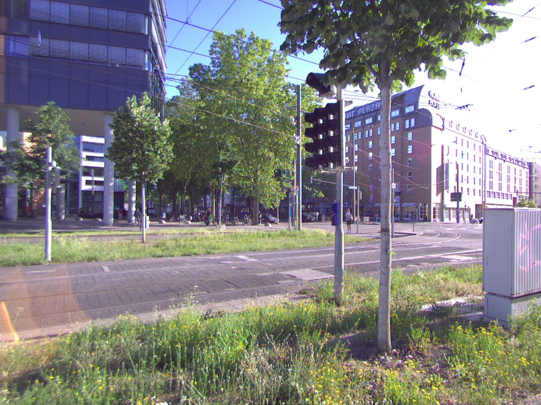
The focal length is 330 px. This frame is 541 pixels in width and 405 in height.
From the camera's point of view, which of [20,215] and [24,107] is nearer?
[24,107]

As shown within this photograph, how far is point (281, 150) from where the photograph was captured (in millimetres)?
33730

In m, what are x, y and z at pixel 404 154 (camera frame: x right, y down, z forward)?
(29.72, -10.16, 72.47)

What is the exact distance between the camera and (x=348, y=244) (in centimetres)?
1564

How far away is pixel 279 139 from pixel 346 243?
19.1m

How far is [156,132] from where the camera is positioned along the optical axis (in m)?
14.5

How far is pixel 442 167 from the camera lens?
232 ft

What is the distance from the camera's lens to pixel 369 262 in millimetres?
10207

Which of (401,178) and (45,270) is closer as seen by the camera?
(45,270)

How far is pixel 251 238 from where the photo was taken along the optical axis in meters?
17.1

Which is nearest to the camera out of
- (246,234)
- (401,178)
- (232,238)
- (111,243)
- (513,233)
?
(513,233)

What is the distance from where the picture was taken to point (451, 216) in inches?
2925

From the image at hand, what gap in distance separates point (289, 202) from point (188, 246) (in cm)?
979

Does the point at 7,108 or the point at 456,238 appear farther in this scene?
the point at 7,108

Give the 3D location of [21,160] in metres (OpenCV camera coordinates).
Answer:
(-15.32, -2.47, 21.25)

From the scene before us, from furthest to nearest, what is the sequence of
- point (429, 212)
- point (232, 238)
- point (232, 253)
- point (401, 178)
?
point (401, 178) → point (429, 212) → point (232, 238) → point (232, 253)

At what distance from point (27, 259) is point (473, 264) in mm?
11628

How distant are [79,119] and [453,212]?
7472 cm

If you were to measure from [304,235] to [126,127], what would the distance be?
1031cm

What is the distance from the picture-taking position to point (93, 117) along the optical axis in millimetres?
33252

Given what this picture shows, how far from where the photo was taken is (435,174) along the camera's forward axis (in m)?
69.1

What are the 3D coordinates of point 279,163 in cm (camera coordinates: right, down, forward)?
(102, -423, 3780)

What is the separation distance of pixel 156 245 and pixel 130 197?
1130 inches
